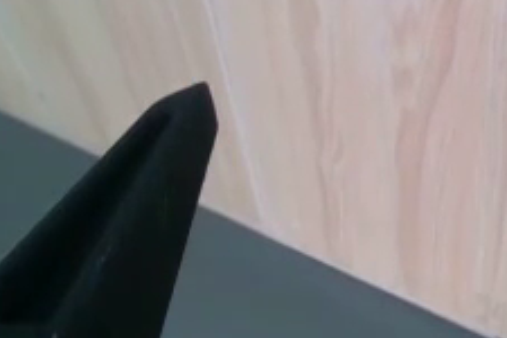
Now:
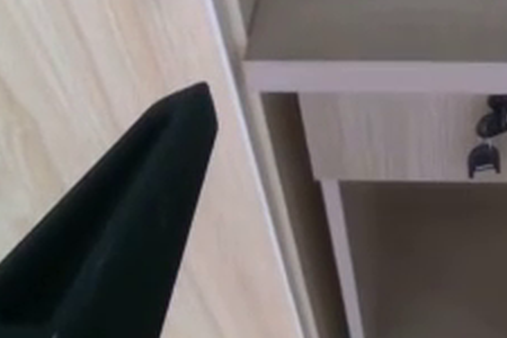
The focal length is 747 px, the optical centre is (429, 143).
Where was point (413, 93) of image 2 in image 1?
out of view
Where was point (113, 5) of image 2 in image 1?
out of view
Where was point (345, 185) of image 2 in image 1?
out of view
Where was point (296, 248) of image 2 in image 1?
out of view
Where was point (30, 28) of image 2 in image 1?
out of view
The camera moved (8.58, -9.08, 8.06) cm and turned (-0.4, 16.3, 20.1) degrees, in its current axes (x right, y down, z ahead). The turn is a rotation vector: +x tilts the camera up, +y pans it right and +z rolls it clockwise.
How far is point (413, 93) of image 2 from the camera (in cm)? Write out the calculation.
In image 1: out of view, so can't triangulate
Estimated depth ~ 49.4 cm
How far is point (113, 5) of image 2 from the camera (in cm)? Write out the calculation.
In image 1: out of view, so can't triangulate
Estimated depth ~ 44.5 cm
